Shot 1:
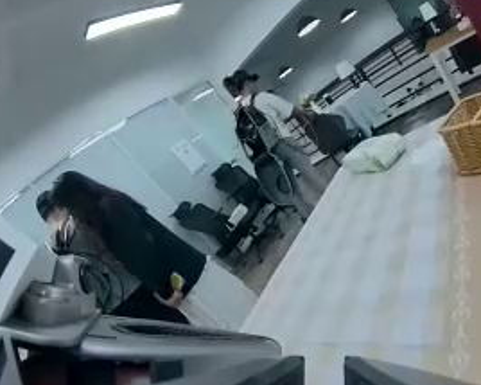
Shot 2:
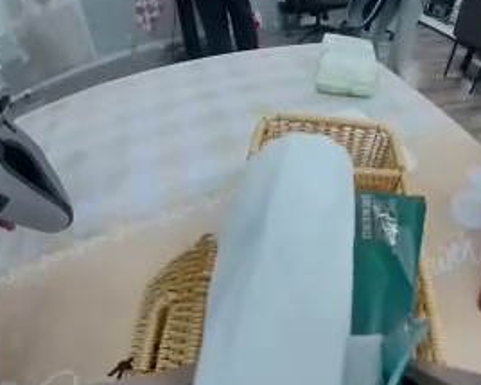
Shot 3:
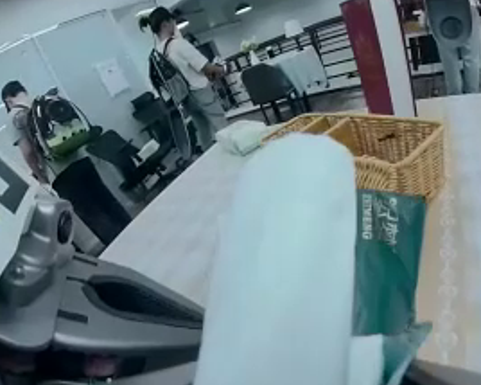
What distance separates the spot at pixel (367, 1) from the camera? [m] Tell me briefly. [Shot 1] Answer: The spot at pixel (367, 1) sits 3.38 m from the camera.
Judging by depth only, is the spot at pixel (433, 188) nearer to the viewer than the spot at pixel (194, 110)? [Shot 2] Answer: yes
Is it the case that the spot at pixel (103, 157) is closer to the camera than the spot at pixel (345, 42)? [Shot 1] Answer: yes
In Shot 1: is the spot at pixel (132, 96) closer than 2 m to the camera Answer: no
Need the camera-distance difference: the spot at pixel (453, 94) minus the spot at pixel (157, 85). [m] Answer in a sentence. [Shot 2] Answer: The depth gap between the spot at pixel (157, 85) and the farther spot at pixel (453, 94) is 1.25 m.
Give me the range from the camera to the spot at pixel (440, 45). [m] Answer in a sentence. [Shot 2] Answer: The camera sees the spot at pixel (440, 45) at a depth of 2.58 m.
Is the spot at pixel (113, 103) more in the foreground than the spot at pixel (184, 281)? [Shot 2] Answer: no
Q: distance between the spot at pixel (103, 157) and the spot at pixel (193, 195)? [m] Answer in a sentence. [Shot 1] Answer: distance from the spot at pixel (103, 157) to the spot at pixel (193, 195) is roughly 1.19 m
